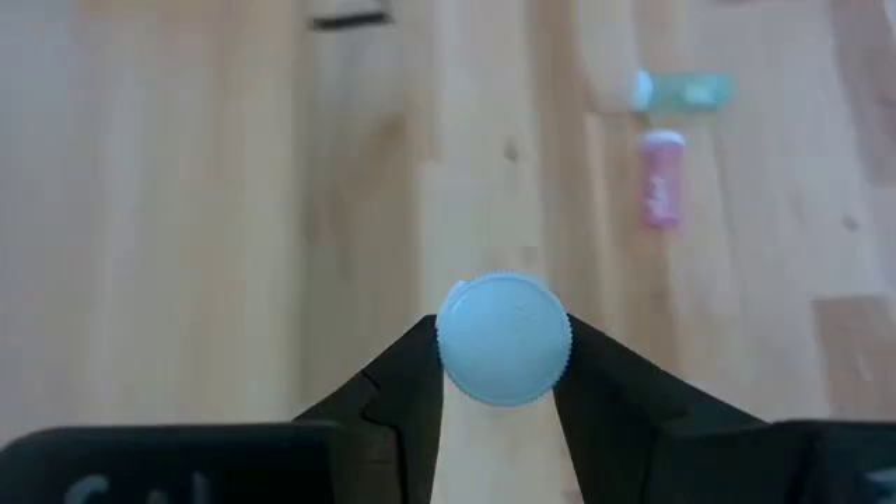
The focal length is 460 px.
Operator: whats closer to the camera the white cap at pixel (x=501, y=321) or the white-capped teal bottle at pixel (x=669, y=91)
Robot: I'd say the white cap.
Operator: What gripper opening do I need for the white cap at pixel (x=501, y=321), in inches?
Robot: I'd say 1 in.
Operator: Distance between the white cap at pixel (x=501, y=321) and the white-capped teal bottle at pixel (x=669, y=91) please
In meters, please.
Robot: Close to 0.30 m.
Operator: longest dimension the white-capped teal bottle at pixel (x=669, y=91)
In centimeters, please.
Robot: I'd put the white-capped teal bottle at pixel (x=669, y=91) at 7 cm.
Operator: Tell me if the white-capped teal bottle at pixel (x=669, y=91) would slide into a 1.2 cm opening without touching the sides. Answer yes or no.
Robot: no
